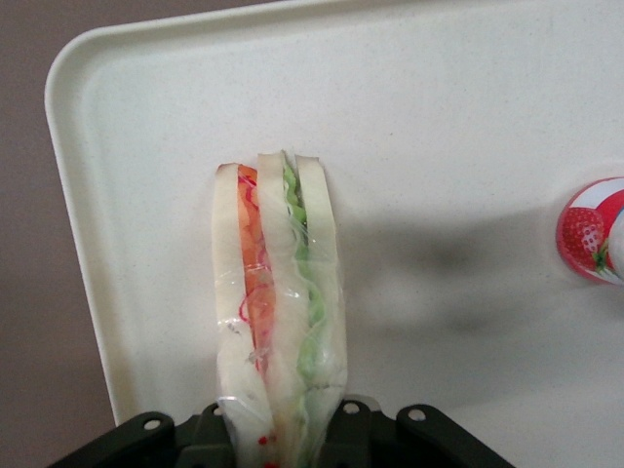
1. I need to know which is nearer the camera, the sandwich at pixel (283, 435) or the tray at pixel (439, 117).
The sandwich.
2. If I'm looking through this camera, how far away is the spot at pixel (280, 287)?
12.3 cm.
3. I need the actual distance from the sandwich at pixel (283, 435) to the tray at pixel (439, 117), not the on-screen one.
14.7 cm.
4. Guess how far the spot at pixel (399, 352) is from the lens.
19.4 cm.
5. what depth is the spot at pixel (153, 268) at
19.2 cm.
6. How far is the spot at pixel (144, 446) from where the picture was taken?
9.8 cm.
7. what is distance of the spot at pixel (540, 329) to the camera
18.9 cm.
